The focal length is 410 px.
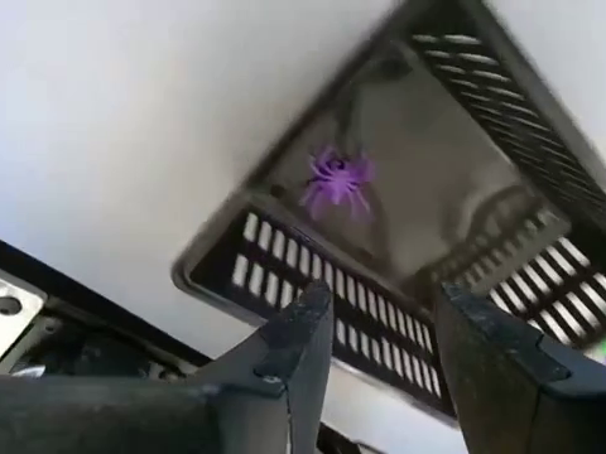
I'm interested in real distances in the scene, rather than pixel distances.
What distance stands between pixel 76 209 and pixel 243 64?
8.2 cm

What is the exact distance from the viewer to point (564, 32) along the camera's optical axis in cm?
13.9

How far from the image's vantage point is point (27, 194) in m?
0.152

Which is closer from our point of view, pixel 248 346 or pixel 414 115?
pixel 248 346

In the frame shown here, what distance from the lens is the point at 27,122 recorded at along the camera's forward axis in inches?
5.52

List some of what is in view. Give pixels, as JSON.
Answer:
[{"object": "purple spider", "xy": [336, 180]}]

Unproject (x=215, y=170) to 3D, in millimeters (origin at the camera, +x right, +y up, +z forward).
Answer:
(-32, 21, 155)

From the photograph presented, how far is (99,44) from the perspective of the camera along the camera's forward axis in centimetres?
13.0

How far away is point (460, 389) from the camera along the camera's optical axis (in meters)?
0.083

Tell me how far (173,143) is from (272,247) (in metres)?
0.051

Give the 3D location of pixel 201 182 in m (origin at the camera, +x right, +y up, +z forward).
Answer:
(-0.038, 0.017, 0.157)

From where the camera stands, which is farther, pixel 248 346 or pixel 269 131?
pixel 269 131

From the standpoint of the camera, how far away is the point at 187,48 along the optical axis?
0.132 meters

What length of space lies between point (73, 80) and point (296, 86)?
70 mm

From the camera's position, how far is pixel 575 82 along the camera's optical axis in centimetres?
14.9

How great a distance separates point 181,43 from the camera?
0.132m
